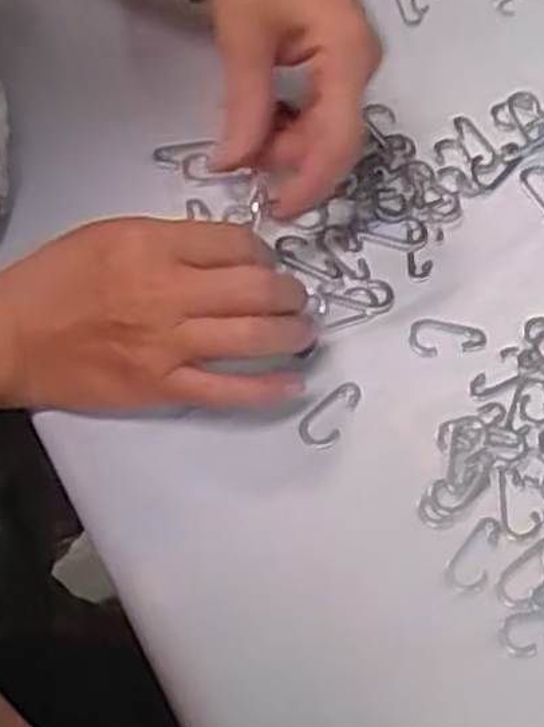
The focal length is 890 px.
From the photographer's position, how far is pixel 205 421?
1.376 ft

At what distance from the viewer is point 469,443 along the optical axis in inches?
15.76

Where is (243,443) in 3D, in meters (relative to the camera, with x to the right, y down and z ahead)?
(-0.012, 0.037, 0.411)

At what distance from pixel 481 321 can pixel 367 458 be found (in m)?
0.089

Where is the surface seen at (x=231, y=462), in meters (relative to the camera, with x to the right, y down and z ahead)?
(-0.017, 0.045, 0.405)

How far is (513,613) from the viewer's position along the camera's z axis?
14.18 inches

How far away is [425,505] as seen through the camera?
1.279 feet

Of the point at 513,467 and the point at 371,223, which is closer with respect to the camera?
the point at 513,467

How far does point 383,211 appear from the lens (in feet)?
1.545

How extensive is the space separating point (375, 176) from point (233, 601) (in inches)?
9.21

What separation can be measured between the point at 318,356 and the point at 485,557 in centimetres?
12.4

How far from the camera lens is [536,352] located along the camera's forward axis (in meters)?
0.421

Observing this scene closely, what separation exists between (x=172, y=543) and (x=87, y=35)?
31.6 cm

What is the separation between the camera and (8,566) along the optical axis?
60.4cm

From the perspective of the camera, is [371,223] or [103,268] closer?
[103,268]

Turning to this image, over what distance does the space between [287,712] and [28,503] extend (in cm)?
29.5

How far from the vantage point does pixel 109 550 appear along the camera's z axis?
15.05 inches

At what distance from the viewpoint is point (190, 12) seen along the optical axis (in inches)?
21.38

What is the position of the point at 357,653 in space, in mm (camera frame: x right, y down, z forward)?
(35, 121, 359)

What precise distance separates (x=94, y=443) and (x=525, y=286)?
214mm
